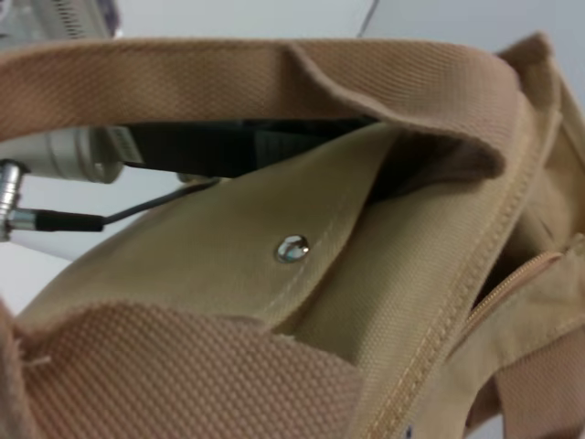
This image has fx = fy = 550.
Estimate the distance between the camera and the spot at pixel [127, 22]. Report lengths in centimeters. 61 cm
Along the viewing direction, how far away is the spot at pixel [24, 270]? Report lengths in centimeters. 69 cm
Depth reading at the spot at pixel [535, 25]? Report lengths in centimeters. 59 cm
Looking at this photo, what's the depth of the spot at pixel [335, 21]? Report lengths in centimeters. 73 cm
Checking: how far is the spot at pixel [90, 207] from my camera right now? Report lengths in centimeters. 68 cm
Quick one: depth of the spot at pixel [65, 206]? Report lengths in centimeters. 66 cm
